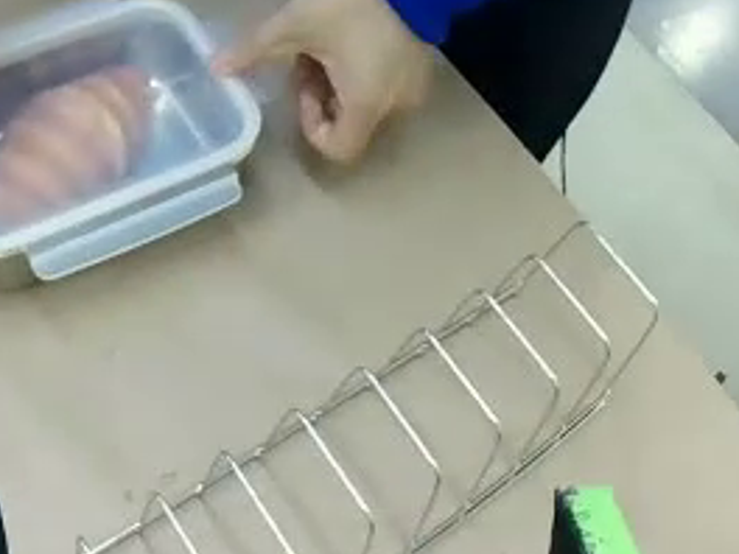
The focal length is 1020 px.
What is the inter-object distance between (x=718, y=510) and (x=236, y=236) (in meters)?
0.306

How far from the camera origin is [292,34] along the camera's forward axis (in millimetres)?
542

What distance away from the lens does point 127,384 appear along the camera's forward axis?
52.6 cm

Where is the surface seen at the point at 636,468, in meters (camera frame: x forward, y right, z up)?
(0.523, 0.143, -0.101)

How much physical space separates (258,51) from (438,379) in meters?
0.203

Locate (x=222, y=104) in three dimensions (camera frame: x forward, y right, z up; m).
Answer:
(0.571, -0.082, 0.098)

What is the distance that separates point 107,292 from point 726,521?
0.358 meters

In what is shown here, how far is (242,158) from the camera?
60.0 centimetres

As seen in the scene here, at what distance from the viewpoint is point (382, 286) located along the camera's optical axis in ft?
1.851

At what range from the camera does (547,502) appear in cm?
50.9

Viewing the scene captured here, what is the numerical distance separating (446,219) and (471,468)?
14.9 centimetres

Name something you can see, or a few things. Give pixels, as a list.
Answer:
- clear lid (90, 130)

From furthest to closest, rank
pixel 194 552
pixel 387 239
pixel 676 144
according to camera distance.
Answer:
pixel 676 144, pixel 387 239, pixel 194 552

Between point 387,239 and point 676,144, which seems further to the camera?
point 676,144

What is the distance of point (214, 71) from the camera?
0.570 metres

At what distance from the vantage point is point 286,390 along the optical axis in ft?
1.740

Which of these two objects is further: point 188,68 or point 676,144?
point 676,144

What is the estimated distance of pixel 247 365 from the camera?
0.535 metres
